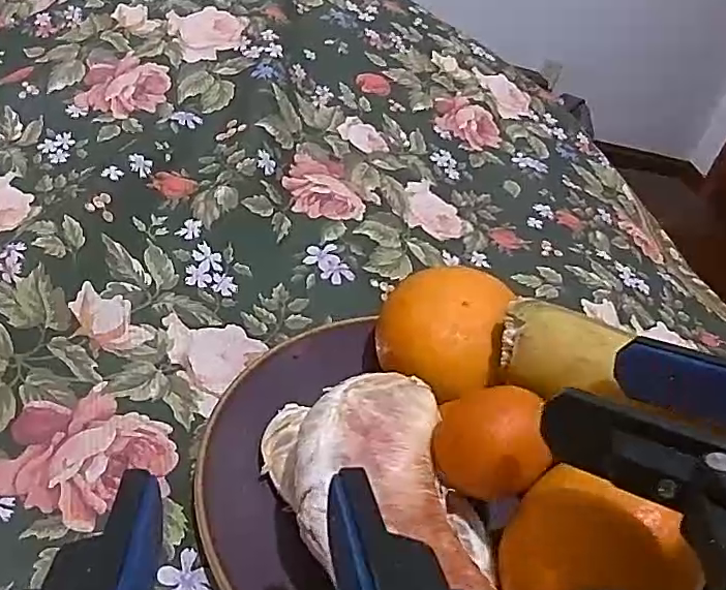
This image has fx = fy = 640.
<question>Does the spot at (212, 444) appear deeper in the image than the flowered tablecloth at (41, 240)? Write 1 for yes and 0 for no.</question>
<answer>0</answer>
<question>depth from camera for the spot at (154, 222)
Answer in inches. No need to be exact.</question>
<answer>approx. 12 in</answer>
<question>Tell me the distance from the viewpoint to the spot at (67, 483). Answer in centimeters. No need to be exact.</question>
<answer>approx. 17 cm</answer>
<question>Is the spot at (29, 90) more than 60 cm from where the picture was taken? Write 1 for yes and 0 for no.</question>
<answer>0</answer>
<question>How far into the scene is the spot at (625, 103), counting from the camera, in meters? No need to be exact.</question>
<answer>approx. 1.88 m</answer>
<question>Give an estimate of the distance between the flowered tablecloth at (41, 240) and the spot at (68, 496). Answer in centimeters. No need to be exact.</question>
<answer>approx. 12 cm</answer>
